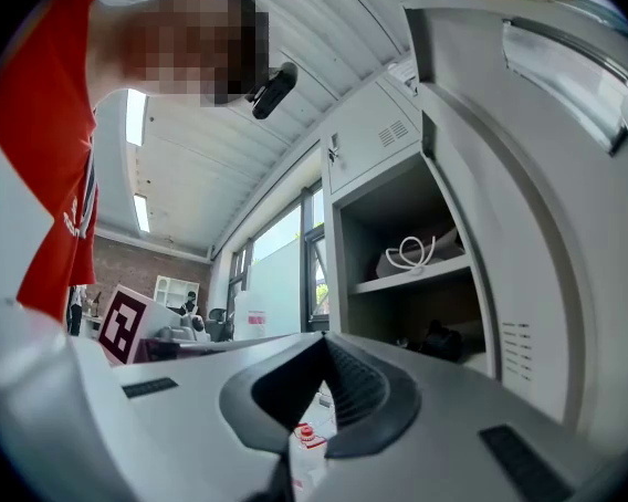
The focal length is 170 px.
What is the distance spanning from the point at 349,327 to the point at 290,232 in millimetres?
1874

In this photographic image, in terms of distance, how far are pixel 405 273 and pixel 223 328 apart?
249.7cm

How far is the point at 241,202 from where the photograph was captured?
2573 millimetres

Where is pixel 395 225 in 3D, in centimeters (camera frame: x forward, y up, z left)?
(49.5, 8.4, -26.0)

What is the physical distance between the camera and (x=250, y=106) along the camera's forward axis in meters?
1.274

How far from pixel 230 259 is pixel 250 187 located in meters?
2.004

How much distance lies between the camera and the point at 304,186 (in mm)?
1929

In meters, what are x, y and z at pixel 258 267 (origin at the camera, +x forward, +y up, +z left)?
(2.544, -0.250, 0.871)

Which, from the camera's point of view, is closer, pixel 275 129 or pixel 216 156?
pixel 275 129

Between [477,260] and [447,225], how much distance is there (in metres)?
0.351

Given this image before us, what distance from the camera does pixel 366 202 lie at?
401 mm

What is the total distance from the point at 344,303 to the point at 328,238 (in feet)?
0.508

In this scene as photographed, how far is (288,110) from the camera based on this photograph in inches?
52.92

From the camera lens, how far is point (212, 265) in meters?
4.021

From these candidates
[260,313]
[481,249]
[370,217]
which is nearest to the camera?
[481,249]

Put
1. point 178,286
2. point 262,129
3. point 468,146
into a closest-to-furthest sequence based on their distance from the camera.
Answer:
point 468,146 → point 262,129 → point 178,286

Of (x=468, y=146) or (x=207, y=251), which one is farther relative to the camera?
(x=207, y=251)

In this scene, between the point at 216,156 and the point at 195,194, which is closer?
the point at 216,156

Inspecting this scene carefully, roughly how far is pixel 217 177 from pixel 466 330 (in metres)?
2.771

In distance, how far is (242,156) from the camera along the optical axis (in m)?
1.800

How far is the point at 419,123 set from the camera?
263mm

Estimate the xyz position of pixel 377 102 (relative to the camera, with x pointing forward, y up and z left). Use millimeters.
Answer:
(376, 446, -182)

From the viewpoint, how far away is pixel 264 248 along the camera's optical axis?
8.590 ft
